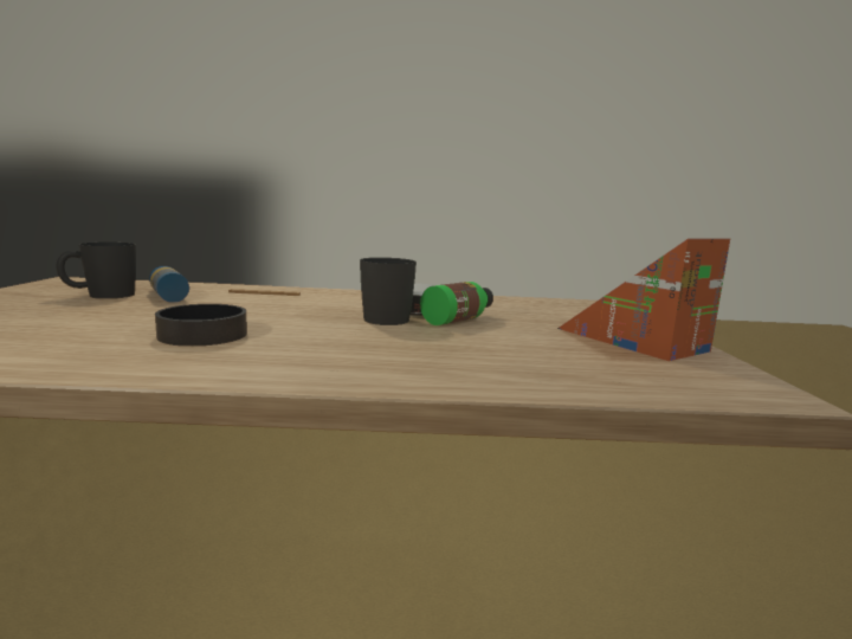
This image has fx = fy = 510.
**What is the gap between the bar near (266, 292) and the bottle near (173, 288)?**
69 mm

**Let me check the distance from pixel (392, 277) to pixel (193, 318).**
246 mm

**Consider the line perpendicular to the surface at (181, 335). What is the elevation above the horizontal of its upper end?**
0 deg

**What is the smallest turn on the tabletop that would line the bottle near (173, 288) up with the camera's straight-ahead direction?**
35 deg

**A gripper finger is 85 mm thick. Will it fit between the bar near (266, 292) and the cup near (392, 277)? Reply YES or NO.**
YES

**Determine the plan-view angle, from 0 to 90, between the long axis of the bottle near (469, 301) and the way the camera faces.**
43 deg

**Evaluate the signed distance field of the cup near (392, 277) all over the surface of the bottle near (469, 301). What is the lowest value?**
11 mm

